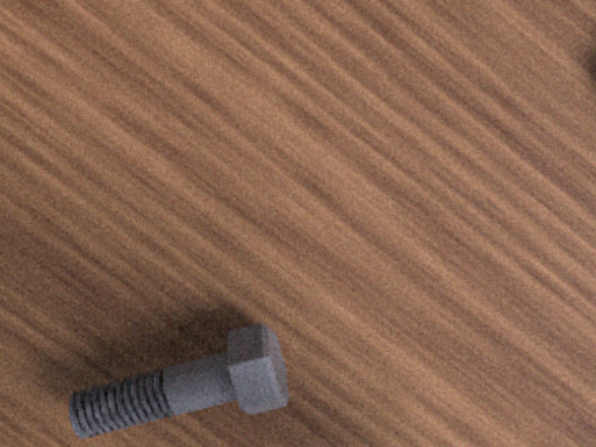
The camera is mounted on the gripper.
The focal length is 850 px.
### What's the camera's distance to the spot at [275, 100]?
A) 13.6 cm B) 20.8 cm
A) 13.6 cm

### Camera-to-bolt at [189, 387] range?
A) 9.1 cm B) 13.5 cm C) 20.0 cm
B) 13.5 cm

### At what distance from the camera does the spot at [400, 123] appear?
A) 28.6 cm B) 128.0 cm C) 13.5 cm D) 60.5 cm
C) 13.5 cm

